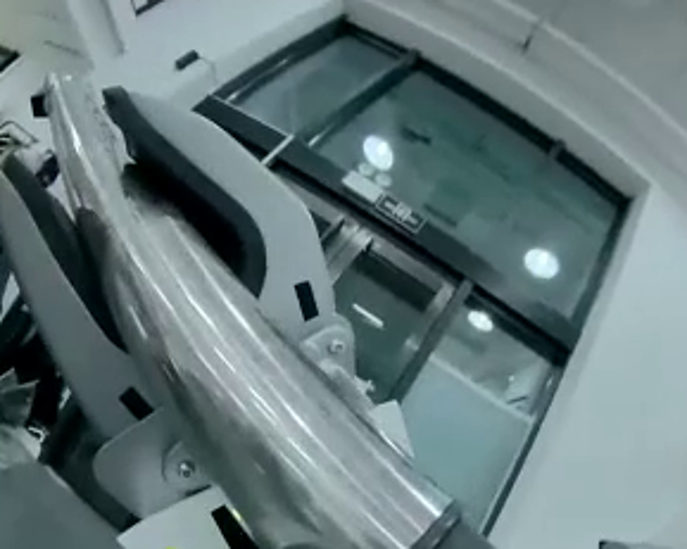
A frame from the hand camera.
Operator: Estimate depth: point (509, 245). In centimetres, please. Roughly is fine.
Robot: 283 centimetres or so.
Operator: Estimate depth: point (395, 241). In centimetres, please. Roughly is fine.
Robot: 263 centimetres or so.
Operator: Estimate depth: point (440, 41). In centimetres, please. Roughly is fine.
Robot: 341 centimetres or so.
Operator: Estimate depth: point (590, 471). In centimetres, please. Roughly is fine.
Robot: 163 centimetres or so.
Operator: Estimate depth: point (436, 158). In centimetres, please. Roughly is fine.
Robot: 321 centimetres or so.
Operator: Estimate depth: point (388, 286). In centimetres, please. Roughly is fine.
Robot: 249 centimetres or so.
